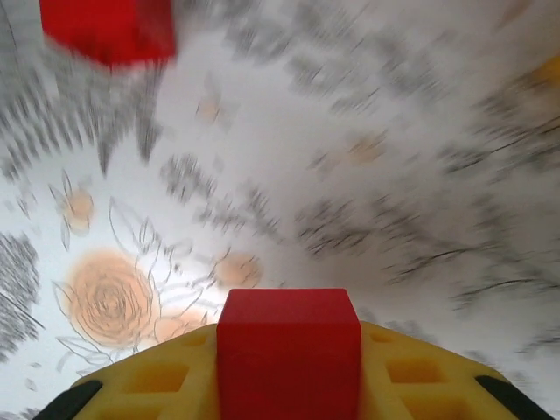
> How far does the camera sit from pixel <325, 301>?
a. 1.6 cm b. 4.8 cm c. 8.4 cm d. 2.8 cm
c
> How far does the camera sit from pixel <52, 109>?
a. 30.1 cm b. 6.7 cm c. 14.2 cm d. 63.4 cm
c
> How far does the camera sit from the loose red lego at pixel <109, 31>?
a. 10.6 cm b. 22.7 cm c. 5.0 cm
a
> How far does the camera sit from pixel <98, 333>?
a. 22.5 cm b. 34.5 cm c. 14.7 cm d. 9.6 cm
c
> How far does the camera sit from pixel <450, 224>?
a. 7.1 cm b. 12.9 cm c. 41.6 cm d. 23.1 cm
b
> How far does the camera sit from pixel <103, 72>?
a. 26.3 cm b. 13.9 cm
b
